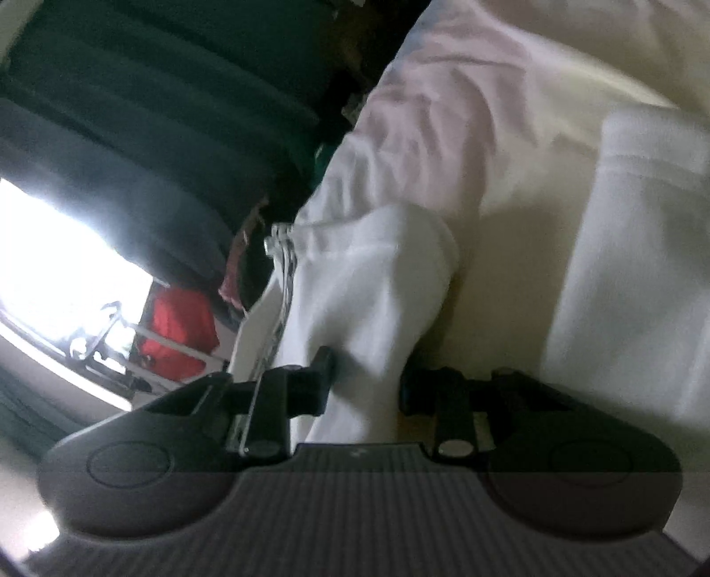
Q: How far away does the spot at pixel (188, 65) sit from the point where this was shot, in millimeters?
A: I'd say 1024 mm.
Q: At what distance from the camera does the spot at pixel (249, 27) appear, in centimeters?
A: Approximately 105.9 cm.
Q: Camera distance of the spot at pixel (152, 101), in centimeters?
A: The spot at pixel (152, 101) sits about 101.6 cm away.
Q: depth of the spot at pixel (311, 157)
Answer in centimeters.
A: I'd estimate 90.5 cm.
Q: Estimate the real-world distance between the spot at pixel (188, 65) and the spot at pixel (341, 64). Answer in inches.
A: Best guess: 25.6 in.
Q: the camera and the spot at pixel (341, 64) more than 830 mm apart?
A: yes
